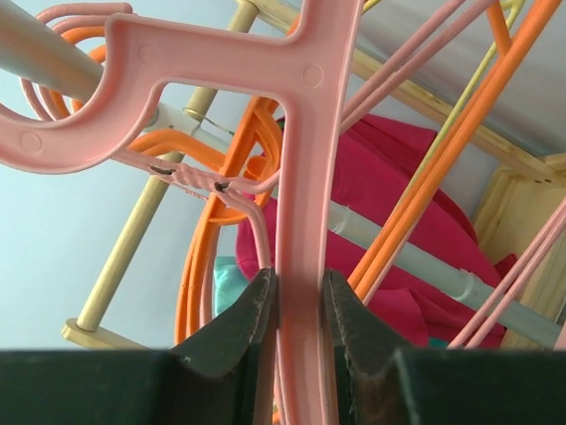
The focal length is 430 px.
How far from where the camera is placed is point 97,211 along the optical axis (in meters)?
0.74

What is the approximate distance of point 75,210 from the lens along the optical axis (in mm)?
735

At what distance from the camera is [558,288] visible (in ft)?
1.81

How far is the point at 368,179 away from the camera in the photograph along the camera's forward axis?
0.66m

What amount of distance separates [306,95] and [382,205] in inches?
21.09

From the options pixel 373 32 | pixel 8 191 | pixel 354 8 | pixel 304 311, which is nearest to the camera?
pixel 354 8

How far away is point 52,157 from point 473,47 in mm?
579

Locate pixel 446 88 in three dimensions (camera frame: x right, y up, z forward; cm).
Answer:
(26.9, 20.5, 69.8)

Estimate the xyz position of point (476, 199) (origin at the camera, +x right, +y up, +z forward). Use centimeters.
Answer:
(36.7, 2.5, 79.2)

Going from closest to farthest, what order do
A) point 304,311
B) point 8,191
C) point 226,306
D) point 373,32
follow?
point 304,311
point 226,306
point 373,32
point 8,191

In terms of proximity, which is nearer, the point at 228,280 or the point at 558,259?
the point at 228,280

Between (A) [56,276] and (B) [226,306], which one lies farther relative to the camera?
(A) [56,276]

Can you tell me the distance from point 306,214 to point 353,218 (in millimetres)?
207

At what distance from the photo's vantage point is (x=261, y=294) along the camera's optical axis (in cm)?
11.3

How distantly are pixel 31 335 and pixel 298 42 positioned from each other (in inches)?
31.38

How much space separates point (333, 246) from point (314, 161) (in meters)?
0.42

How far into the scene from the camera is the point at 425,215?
0.64 m

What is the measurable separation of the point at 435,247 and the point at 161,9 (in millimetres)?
587

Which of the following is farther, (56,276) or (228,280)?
(56,276)

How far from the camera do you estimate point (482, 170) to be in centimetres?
78.8

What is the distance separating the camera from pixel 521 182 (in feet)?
2.46

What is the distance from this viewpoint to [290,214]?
0.421 ft

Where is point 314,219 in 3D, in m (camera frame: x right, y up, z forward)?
(0.010, -0.002, 0.129)
